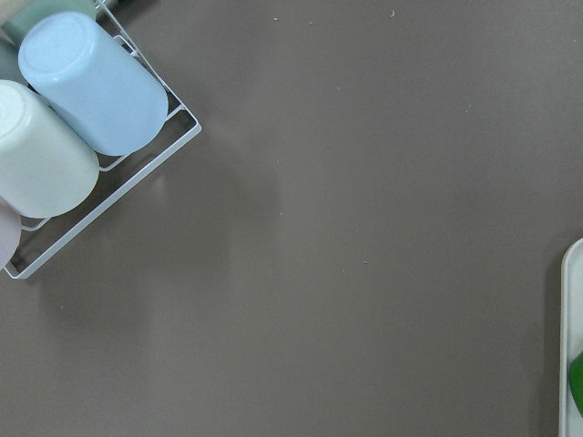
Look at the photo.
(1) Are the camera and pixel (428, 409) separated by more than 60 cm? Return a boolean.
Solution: False
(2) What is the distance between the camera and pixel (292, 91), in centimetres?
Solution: The camera is 42.2 cm from pixel (292, 91).
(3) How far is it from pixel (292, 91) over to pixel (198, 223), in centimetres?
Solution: Estimated: 16.0 cm.
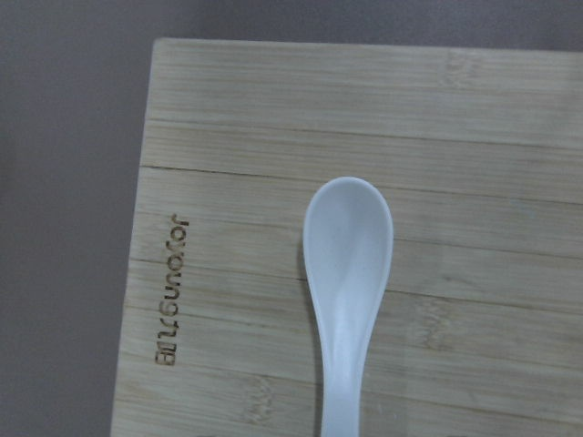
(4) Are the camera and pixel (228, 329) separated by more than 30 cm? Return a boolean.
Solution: False
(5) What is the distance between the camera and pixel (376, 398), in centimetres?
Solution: The camera is 18.4 cm from pixel (376, 398).
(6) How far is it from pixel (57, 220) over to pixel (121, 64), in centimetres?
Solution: Estimated: 8.7 cm.
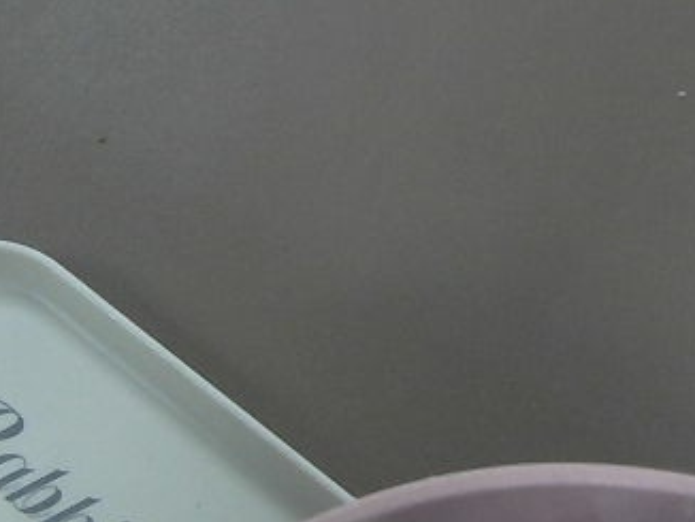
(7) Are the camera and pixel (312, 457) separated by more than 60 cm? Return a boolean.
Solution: False
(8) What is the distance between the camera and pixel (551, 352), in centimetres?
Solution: The camera is 27.2 cm from pixel (551, 352).
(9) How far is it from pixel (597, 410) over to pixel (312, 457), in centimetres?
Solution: Estimated: 7.7 cm.
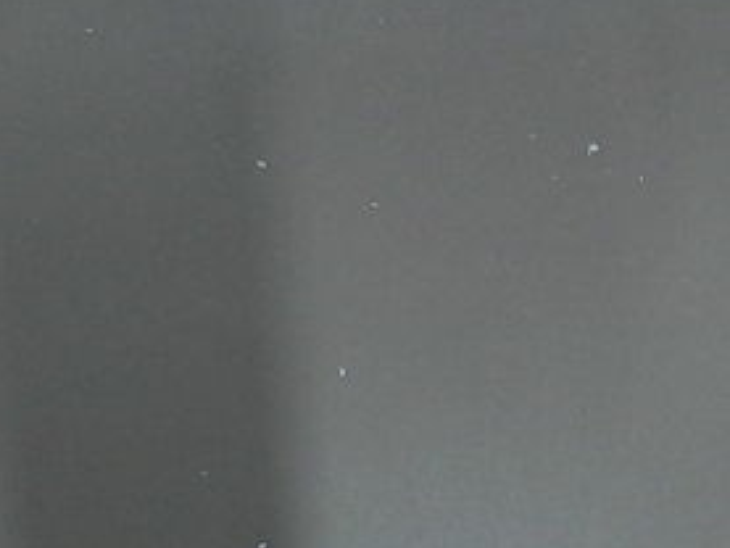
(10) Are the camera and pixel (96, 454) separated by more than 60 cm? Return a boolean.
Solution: False
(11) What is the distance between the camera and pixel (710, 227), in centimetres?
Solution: The camera is 36.7 cm from pixel (710, 227).
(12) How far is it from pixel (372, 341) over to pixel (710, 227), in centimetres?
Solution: Estimated: 10.9 cm.
